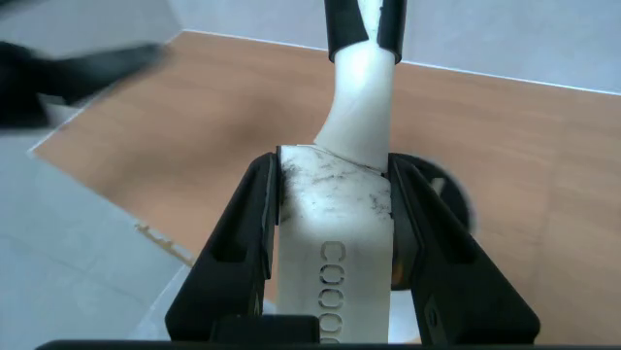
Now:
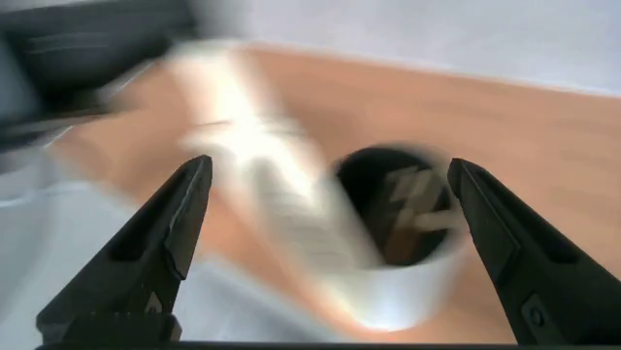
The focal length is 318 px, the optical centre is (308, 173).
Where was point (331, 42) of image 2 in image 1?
hidden
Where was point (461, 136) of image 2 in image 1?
[476, 135]
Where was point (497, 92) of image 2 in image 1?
[514, 89]
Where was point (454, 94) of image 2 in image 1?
[468, 91]
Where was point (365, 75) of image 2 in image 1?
hidden
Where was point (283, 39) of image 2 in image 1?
[290, 31]
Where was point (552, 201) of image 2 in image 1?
[574, 206]
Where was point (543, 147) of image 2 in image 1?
[564, 148]
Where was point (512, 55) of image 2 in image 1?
[532, 50]
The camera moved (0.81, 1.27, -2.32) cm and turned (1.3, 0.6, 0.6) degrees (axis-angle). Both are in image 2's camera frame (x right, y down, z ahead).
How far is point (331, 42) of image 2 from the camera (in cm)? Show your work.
Match in image 1: hidden, so can't triangulate
Depth by eye: about 84.0 cm
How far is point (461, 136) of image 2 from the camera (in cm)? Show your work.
Match in image 1: (476, 135)
Lens distortion: small
Corrected for the turn = (476, 135) rotated by (-1.3, -0.6, -0.6) degrees = (471, 141)
Shift in x = 471 - 461 = 10 px
Pixels from centre = 471 - 308 = 163 px
Depth = (focal length * move right - pixels from centre * move ahead) / shift = (318 * 0.81 - 163 * (-2.32)) / 10 = (257.58 - (-378.16)) / 10 = 635.74 / 10 = 63.6 cm
